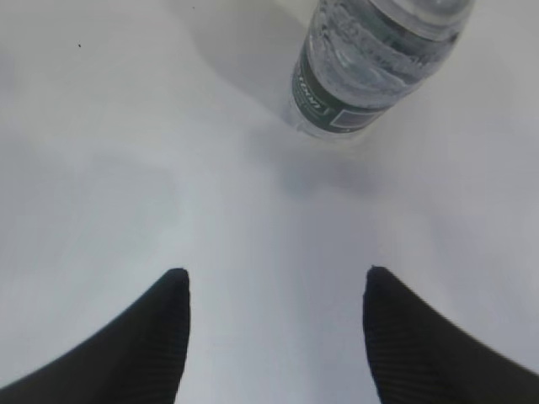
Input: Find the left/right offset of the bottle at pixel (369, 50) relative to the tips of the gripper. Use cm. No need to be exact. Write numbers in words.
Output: Three centimetres right
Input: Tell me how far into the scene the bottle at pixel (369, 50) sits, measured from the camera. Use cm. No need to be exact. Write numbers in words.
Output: Fifteen centimetres
